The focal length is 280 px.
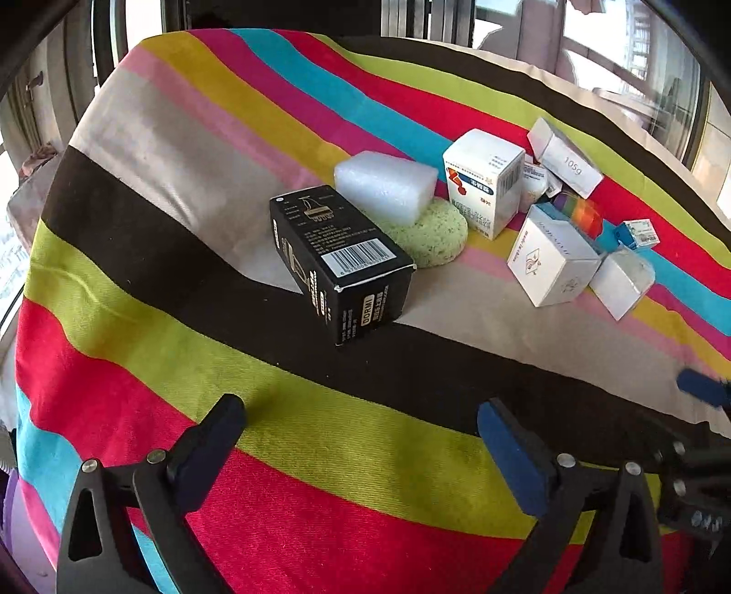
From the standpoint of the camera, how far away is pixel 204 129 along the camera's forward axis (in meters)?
0.121

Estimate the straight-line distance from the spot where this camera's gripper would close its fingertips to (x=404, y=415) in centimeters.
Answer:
2.6

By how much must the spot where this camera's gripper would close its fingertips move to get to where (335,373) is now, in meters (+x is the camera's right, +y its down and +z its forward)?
(-0.012, -0.009, -0.006)

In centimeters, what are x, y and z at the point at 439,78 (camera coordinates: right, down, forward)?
(9.2, -28.0, 23.7)

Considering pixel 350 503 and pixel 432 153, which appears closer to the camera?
pixel 350 503

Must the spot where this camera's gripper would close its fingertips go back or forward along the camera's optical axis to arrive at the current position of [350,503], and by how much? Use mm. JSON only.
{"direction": "back", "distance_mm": 40}

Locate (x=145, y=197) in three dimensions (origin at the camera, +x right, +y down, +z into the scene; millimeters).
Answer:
(-113, -62, 106)

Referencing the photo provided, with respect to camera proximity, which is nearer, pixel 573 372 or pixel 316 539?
pixel 316 539

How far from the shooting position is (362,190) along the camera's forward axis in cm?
16.4

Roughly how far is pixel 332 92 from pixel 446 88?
142mm

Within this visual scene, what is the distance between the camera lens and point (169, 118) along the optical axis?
0.104 metres

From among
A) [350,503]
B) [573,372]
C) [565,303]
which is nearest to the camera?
[350,503]

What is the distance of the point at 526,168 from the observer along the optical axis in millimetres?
178

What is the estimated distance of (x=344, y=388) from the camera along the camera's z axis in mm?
120

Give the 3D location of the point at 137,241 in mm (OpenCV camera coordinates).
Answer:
(-114, -37, 107)

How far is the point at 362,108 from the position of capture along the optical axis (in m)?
0.223

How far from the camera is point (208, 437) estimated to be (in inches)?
3.03

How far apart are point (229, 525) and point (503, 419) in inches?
4.49

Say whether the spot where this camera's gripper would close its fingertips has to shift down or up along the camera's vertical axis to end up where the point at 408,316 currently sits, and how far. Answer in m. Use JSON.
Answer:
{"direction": "up", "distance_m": 0.034}

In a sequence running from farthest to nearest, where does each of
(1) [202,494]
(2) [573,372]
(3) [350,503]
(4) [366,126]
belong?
1. (4) [366,126]
2. (2) [573,372]
3. (3) [350,503]
4. (1) [202,494]

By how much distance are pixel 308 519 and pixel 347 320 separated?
85mm

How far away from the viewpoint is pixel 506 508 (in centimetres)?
8.5

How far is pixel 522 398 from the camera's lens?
0.378 feet

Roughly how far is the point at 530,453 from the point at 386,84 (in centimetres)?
35.9

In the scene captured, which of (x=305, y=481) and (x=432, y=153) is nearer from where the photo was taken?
(x=305, y=481)

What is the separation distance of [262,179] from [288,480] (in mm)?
159

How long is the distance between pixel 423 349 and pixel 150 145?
184 millimetres
